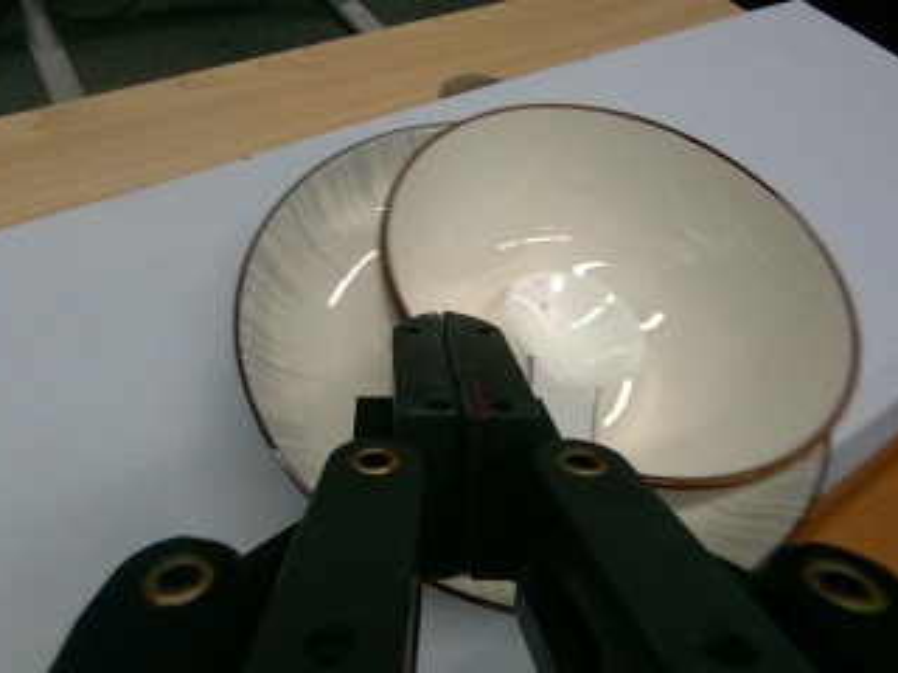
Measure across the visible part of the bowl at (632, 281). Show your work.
Physical span: about 11.6 cm
Edges: (428, 143), (835, 417)
Span in pixels = sqrt((835 - 428)^2 + (417 - 143)^2) = 491 px
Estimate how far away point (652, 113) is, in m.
0.311
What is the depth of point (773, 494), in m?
0.167
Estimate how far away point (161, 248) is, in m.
0.230
